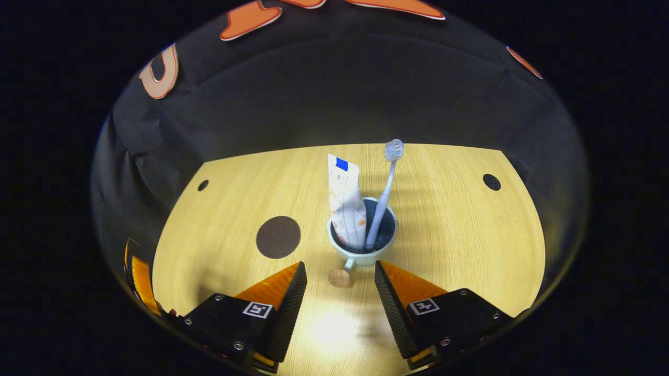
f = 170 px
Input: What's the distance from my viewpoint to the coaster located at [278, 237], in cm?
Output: 30.3 cm.
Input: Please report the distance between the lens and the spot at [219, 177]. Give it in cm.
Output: 46.8 cm.
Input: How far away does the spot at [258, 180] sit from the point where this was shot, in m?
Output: 0.416 m.
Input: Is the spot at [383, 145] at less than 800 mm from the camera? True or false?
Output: True.
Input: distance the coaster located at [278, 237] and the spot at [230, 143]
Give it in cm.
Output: 38.2 cm.
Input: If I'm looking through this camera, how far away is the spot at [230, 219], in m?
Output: 0.354 m.
